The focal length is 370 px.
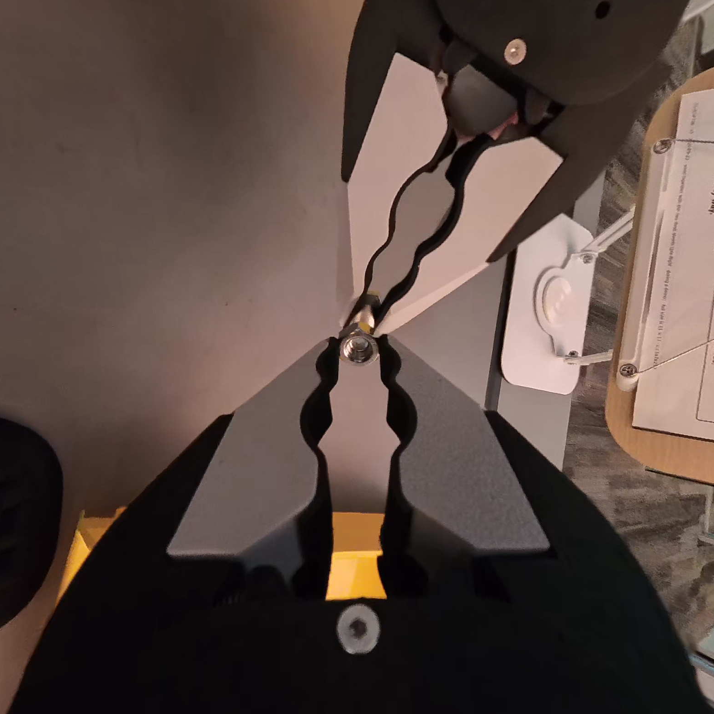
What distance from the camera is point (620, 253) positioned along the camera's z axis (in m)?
2.009

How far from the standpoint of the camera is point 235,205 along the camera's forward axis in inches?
10.75

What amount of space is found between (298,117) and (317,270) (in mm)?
116

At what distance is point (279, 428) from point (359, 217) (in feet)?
0.297

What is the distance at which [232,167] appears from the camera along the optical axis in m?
0.271

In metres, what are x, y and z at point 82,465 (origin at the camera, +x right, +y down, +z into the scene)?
(-0.170, 0.068, 0.230)

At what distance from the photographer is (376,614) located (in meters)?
0.050

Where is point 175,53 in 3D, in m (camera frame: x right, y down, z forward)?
(-0.118, -0.198, 0.252)

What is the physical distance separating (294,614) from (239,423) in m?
0.050

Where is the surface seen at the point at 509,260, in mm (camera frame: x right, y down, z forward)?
(178, -112, 430)

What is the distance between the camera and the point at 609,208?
192.7cm

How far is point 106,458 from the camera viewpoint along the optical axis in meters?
0.236

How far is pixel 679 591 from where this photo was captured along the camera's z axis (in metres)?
2.629

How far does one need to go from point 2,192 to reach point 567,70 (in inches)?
10.83

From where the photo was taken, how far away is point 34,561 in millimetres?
207

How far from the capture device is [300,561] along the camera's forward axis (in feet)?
0.242

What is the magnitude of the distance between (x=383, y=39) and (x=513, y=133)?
5.3 cm
